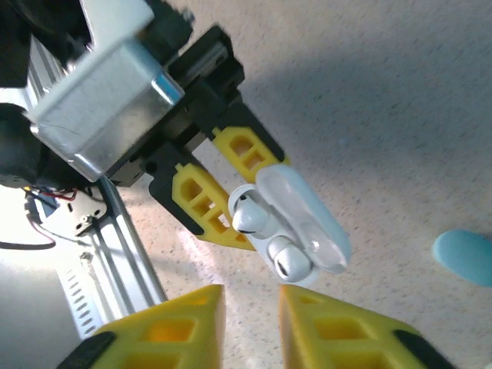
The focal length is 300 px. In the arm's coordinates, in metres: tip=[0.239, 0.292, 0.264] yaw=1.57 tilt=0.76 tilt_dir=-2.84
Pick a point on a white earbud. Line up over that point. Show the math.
White earbud: pixel (293, 264)
Spot straight below the gripper: (314, 274)
Offset right in the picture ≈ 0.006 m (measured in the arm's xy plane; from this camera angle, the point appears left of the landing spot)
Offset up in the picture ≈ 0.010 m
Picture right, in the arm's axes = (cos(yaw), sin(yaw)) = (cos(1.57), sin(1.57)) = (0.001, 1.000)
Picture up, in the arm's axes = (-sin(yaw), cos(yaw)) = (-1.000, 0.001)
Move = offset right × picture right + offset up × picture up = 0.006 × (0.001, 1.000) + 0.010 × (-1.000, 0.001) = (-0.010, 0.006) m
Goal = tip + move = (0.239, 0.292) + (-0.010, 0.006) = (0.229, 0.298) m
Distance to move = √((-0.010)² + 0.006²) = 0.012 m
Lined up to begin with (within 0.02 m)? 0.012 < 0.02, so yes
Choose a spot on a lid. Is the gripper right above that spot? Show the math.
Lid: pixel (282, 187)
Spot straight below the gripper: (314, 274)
Offset right in the picture ≈ 0.004 m
Offset up in the picture ≈ 0.045 m
Picture right, in the arm's axes = (cos(yaw), sin(yaw)) = (cos(1.57), sin(1.57)) = (0.001, 1.000)
Picture up, in the arm's axes = (-sin(yaw), cos(yaw)) = (-1.000, 0.001)
Move = offset right × picture right + offset up × picture up = 0.004 × (0.001, 1.000) + 0.045 × (-1.000, 0.001) = (-0.045, 0.004) m
Goal = tip + move = (0.239, 0.292) + (-0.045, 0.004) = (0.194, 0.296) m
Distance to move = √((-0.045)² + 0.004²) = 0.045 m
Lined up (within 0.02 m)? 0.045 ≥ 0.02, so no
